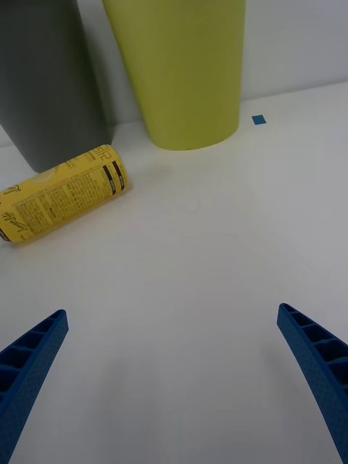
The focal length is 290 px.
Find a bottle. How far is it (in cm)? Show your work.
Pixel: (61, 192)
Opposite edges: (48, 170), (70, 219)
Size in pixels = sqrt((70 - 48)^2 + (219 - 170)^2) = 54 px
Physical size ≈ 6.5 cm
Distance = focal length * physical size / size in pixels = 290 * 6.5 / 54 = 34.9 cm
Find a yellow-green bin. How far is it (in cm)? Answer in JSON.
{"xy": [181, 66], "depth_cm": 35.9}
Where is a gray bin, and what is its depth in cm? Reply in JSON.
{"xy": [43, 80], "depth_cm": 37.9}
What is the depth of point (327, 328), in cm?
21.0
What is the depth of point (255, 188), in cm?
34.8
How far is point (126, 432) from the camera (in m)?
0.184
